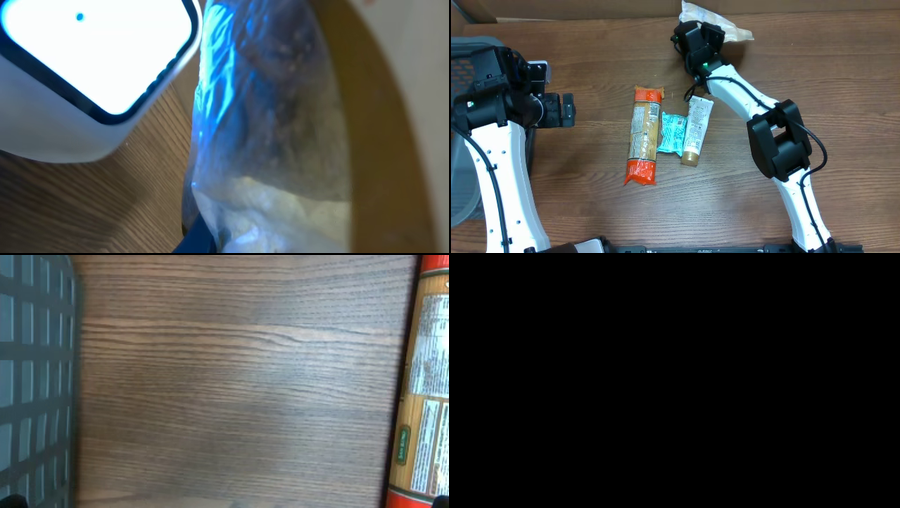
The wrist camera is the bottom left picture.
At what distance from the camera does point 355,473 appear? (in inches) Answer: about 13.2 inches
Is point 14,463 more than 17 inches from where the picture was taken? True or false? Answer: false
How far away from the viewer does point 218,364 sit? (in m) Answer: about 0.342 meters
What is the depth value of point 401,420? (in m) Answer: about 0.317 meters
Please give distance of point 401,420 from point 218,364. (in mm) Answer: about 164 millimeters
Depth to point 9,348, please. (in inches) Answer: about 8.6 inches
